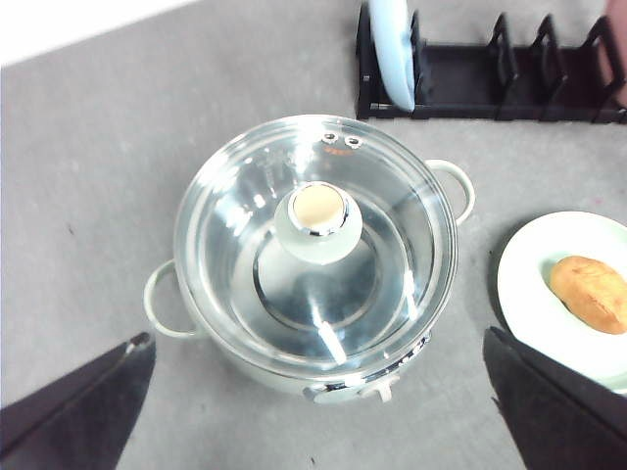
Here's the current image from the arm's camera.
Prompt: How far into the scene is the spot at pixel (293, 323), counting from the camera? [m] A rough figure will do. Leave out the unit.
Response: 0.45

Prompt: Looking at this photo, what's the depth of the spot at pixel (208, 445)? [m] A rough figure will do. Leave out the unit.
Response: 0.45

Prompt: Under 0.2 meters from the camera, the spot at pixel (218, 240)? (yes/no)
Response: No.

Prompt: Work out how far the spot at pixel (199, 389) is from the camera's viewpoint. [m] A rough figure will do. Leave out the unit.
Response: 0.47

